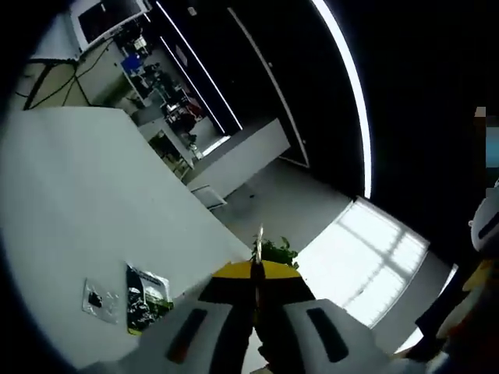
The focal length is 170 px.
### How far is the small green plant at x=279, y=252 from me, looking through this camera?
About 1.03 m.

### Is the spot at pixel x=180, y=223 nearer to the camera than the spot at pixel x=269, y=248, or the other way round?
The spot at pixel x=180, y=223.

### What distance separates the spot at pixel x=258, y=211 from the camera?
About 3.45 m.

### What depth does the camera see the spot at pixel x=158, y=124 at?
About 1.97 m.

